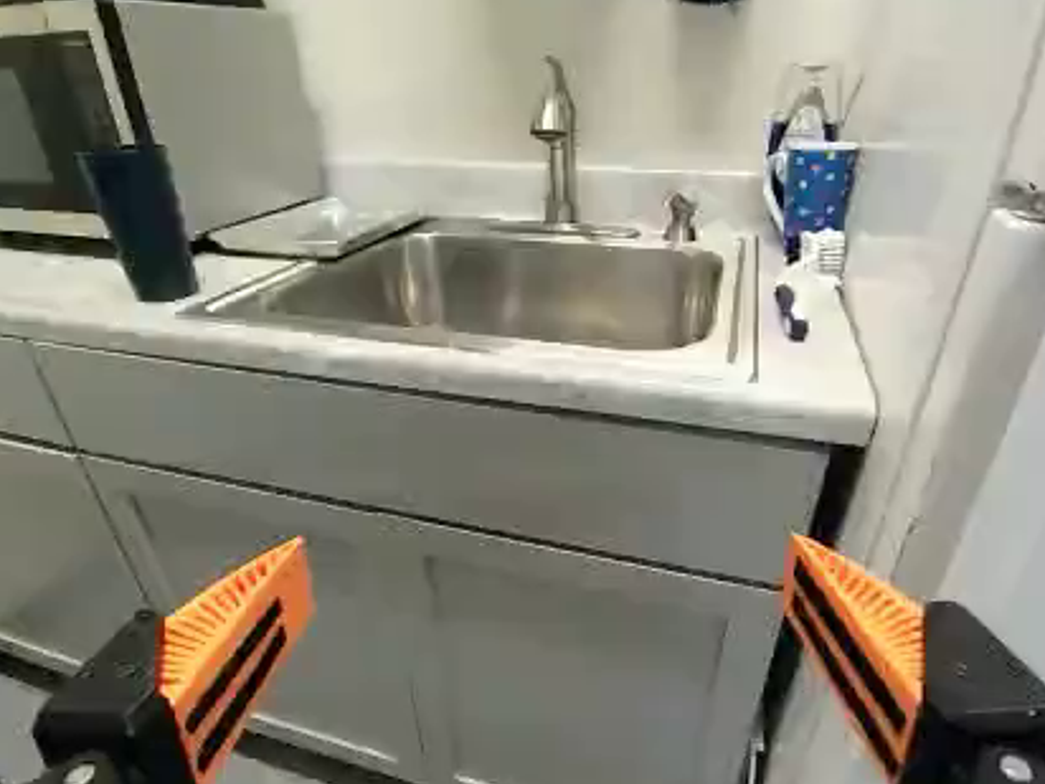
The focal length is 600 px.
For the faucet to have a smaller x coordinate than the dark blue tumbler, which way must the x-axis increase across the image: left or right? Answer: Left.
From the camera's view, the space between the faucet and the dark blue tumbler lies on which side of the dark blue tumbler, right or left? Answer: Right.
